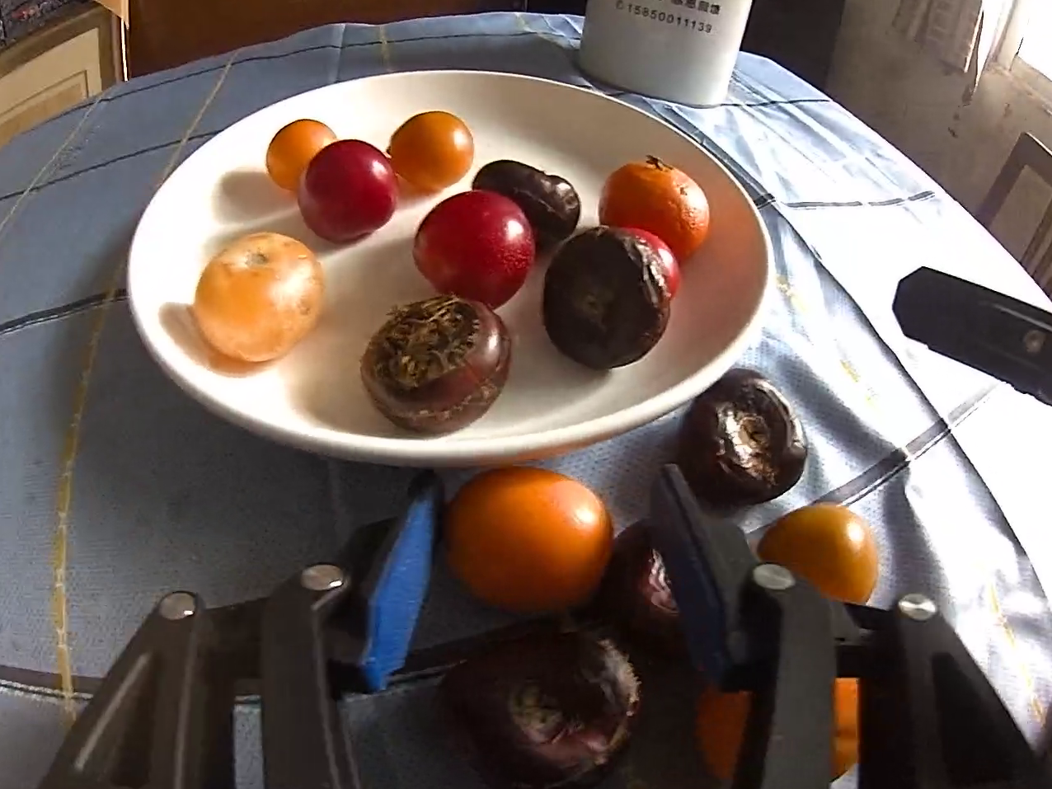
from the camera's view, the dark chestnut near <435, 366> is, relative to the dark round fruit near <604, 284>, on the left.
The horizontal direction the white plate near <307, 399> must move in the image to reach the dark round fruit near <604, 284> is right.
